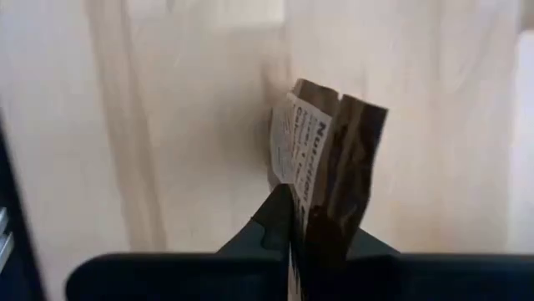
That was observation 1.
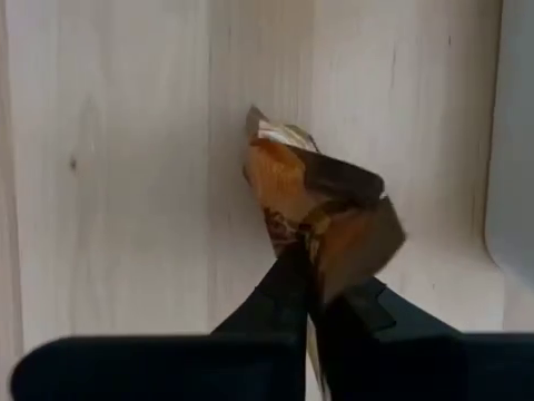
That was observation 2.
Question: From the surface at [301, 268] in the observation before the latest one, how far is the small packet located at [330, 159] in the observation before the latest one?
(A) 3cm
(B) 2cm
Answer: (A) 3cm

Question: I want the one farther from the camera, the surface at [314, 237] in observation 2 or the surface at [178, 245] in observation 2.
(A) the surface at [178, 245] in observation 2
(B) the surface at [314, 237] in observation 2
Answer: (A) the surface at [178, 245] in observation 2

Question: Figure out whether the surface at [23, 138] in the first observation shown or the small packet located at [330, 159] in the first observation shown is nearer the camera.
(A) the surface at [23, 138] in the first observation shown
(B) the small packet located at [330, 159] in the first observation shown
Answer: (B) the small packet located at [330, 159] in the first observation shown

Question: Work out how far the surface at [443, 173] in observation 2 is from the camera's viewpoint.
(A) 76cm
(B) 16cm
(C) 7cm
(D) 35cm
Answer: (B) 16cm

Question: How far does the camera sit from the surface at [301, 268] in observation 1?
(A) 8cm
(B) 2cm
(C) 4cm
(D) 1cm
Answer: (A) 8cm

